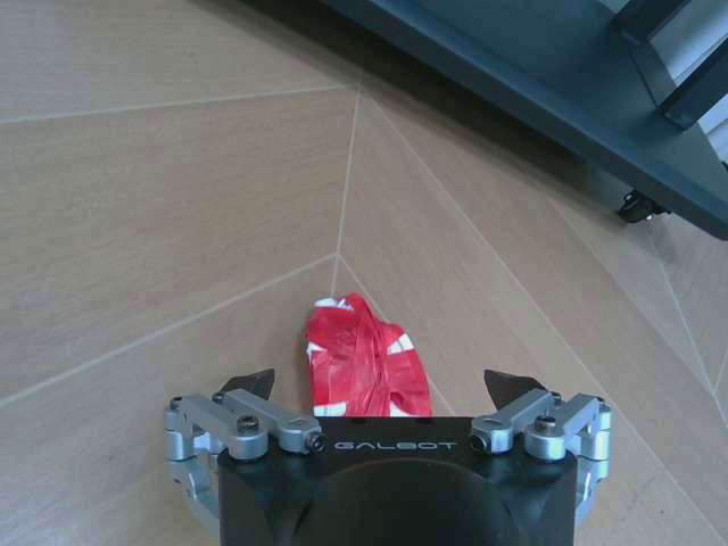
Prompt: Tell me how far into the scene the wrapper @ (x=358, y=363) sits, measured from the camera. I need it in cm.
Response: ~22.2cm

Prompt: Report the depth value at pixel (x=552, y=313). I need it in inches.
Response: ~14.7in

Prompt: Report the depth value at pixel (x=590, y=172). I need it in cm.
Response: ~55.4cm

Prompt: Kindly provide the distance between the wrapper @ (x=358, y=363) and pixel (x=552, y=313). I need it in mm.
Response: ~223mm

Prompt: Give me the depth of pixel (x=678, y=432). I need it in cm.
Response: ~37.2cm

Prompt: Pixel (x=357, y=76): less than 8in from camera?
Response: no

